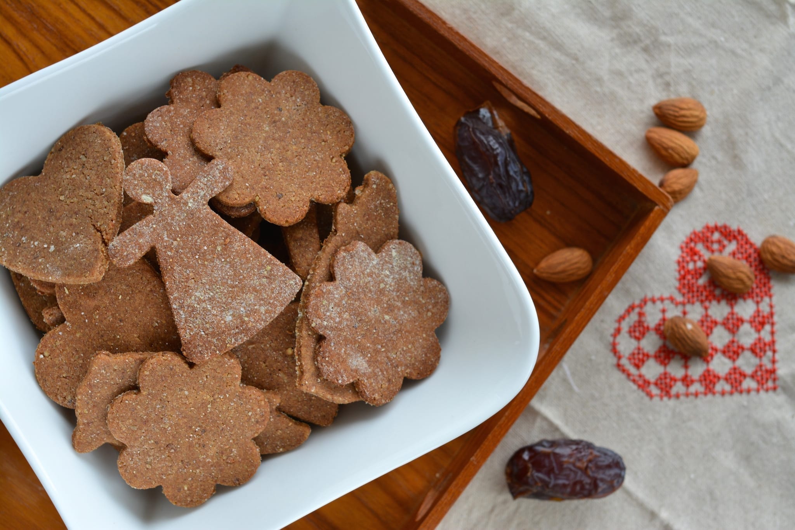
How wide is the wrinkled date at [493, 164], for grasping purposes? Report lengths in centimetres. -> About 2.3 cm, judging by the image.
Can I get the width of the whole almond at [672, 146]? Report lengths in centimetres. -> That'd be about 1.4 cm.
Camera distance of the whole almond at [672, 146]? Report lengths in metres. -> About 0.352 m.
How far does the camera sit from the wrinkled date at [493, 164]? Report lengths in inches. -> Looks like 12.7 in.
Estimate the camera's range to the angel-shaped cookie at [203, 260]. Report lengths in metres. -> 0.259 m or so.
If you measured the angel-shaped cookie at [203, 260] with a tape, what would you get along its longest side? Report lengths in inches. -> That's around 2.6 in.
